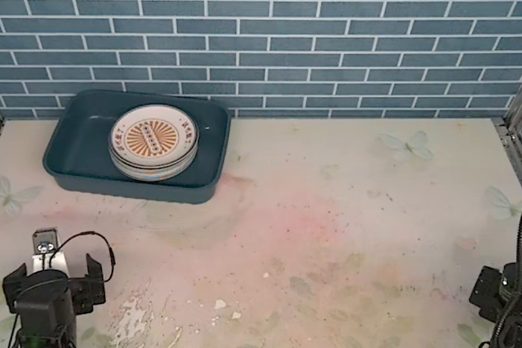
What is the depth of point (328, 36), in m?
1.111
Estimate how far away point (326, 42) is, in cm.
112.6
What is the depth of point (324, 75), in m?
1.191
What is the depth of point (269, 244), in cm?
104.0
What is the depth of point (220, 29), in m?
1.102
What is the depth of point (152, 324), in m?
0.938
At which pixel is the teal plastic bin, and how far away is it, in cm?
(80, 164), 116.3 cm
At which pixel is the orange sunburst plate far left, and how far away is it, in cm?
(150, 141), 113.0 cm
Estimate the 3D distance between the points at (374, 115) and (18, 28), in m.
0.807
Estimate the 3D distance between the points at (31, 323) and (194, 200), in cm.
47.6
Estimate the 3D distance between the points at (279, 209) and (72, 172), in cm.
43.6
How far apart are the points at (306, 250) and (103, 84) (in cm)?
57.5
